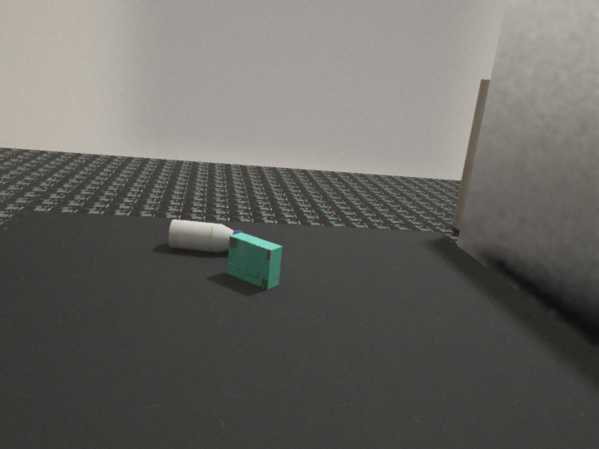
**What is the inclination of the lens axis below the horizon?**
approximately 17°

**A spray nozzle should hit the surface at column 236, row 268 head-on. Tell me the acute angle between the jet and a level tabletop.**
approximately 0°

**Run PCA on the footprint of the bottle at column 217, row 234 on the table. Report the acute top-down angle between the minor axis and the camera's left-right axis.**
approximately 89°

